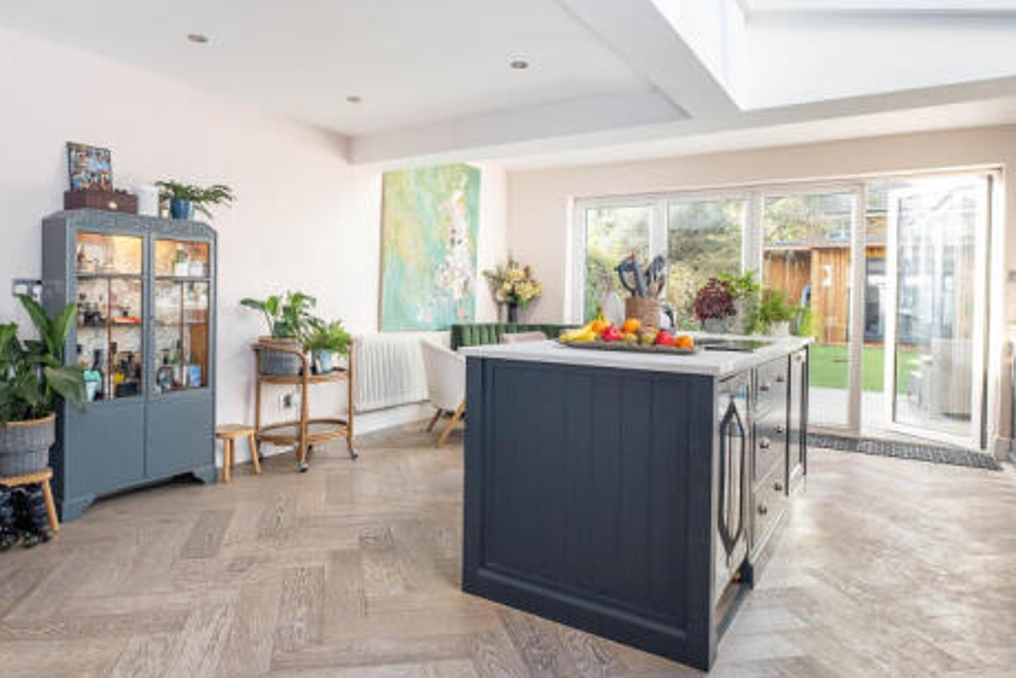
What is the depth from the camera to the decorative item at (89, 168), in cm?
321.2
